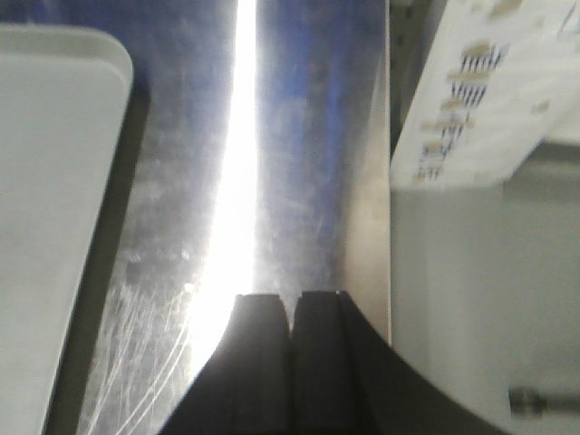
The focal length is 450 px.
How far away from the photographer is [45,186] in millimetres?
231

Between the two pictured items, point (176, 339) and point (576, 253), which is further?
point (576, 253)

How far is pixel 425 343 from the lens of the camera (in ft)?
3.29

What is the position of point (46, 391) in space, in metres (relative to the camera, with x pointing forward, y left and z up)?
(0.195, 0.104, -0.082)

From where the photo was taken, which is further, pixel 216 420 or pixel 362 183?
pixel 362 183

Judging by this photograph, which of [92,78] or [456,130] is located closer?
[92,78]

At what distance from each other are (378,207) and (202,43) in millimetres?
144

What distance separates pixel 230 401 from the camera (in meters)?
0.08

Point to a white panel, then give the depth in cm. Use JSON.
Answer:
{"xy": [489, 91], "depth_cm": 79.8}

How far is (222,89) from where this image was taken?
25.6cm

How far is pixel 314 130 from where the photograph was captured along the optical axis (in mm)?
244

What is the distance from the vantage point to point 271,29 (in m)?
0.27

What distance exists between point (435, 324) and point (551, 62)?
584 millimetres

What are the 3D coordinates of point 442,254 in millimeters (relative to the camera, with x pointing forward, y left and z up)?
(1084, -370, -128)

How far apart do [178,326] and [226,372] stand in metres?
0.13

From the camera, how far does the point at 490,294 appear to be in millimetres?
1035

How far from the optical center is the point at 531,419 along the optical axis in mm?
927

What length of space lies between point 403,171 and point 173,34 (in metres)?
0.87
